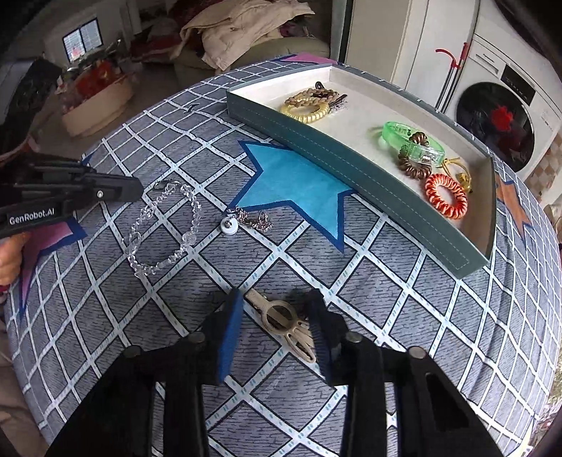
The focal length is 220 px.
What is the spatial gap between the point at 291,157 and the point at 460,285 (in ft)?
0.61

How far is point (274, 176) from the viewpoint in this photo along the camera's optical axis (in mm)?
181

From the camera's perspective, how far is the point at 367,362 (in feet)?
0.19

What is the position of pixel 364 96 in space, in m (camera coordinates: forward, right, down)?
(0.283, 0.131, -0.208)

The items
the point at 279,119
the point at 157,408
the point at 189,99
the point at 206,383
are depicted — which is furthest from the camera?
the point at 189,99

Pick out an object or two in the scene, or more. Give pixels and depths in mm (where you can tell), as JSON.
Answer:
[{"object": "beige hair clip", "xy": [283, 320], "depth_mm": 118}, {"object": "teal tray", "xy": [351, 172], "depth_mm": 164}, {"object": "white pendant", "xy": [229, 225], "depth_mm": 146}, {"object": "blue star", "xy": [290, 186], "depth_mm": 175}, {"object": "clear bead chain", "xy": [165, 229]}, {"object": "green bangle", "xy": [412, 141]}]

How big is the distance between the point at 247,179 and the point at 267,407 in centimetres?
16.4

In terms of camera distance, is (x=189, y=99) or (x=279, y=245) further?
(x=189, y=99)

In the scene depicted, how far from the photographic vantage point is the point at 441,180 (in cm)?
17.6

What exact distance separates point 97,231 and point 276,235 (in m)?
0.16

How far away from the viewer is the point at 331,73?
0.30m

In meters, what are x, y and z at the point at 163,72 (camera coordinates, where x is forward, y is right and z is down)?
(1.860, -1.374, -1.900)

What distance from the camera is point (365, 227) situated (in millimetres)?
156

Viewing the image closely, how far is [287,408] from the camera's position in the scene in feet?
0.30

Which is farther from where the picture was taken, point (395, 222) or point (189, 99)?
point (189, 99)

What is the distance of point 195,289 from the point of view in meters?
0.13

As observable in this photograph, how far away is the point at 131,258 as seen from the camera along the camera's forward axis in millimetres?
136

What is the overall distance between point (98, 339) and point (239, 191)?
16.1cm
